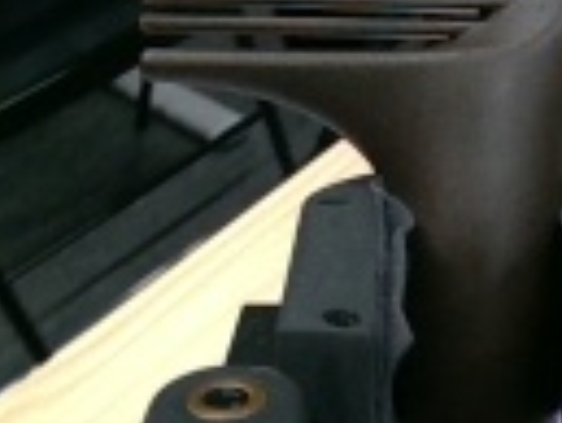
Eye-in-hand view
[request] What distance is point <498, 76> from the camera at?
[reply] About 95 mm
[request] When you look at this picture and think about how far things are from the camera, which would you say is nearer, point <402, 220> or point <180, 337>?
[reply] Point <402, 220>
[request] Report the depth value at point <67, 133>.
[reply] About 1740 mm
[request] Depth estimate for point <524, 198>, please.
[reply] About 96 mm
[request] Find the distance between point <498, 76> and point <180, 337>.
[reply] About 342 mm
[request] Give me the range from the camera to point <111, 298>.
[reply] About 1399 mm
